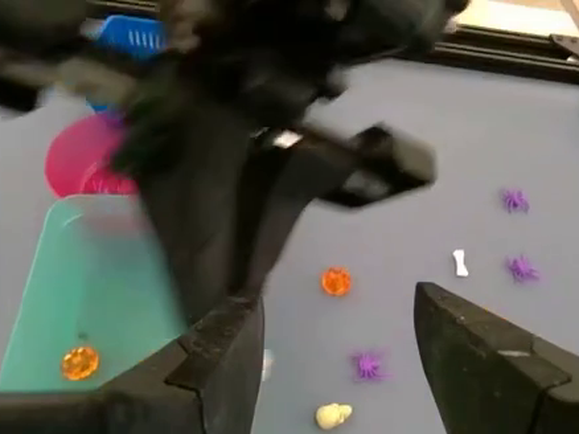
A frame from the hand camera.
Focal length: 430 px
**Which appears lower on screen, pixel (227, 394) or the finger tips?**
pixel (227, 394)

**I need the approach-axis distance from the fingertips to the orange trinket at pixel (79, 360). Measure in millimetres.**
146 mm

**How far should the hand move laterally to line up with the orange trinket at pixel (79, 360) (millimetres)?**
left: 157 mm

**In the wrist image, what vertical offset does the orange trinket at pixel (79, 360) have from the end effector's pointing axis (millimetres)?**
down: 124 mm

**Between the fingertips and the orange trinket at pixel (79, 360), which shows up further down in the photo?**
the orange trinket at pixel (79, 360)

